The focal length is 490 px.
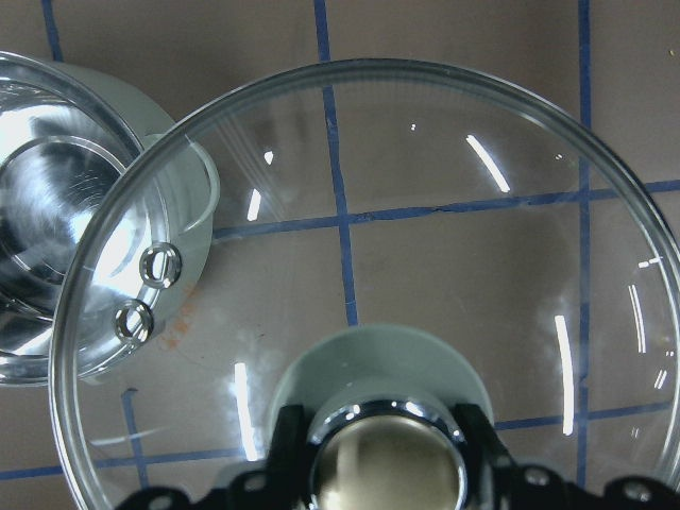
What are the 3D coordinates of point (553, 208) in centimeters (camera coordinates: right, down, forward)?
(20.3, -4.5, 47.7)

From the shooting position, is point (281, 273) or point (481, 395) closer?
point (481, 395)

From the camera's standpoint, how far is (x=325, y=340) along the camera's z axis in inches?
6.47

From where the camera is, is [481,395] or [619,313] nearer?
[481,395]

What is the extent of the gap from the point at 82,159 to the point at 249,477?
1.309 ft

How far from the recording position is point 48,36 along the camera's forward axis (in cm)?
44.4

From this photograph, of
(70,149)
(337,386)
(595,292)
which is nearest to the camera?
(337,386)

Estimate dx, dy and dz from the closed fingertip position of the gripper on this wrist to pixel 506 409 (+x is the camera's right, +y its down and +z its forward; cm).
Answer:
(16.1, 10.5, 36.0)

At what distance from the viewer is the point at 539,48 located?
448 millimetres

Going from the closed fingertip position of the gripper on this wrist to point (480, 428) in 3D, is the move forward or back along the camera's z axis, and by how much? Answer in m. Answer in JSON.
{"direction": "back", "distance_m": 0.023}

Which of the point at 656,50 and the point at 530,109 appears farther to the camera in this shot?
the point at 656,50

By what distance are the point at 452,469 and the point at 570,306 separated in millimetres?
421

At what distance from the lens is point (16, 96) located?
383 millimetres

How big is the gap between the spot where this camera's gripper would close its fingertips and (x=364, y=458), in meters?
0.03

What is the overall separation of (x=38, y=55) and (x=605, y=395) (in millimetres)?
647

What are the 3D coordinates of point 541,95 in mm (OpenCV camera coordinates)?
(184, -148, 457)

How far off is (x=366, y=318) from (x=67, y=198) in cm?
29.8

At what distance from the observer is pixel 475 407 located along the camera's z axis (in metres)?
0.15

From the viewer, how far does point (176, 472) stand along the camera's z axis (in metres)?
0.53

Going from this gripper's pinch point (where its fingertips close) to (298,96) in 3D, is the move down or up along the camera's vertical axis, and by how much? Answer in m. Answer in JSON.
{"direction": "up", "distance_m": 0.116}

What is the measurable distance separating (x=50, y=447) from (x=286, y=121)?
42.7 cm

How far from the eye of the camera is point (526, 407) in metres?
0.52

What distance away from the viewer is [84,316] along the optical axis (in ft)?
0.61

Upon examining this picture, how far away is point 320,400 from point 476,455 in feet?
0.16

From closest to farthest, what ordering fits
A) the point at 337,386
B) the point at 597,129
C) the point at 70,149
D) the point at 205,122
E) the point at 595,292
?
the point at 337,386
the point at 205,122
the point at 70,149
the point at 597,129
the point at 595,292

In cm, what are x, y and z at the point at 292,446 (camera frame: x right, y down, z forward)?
(-1.3, 5.1, 13.0)

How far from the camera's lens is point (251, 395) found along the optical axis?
515mm
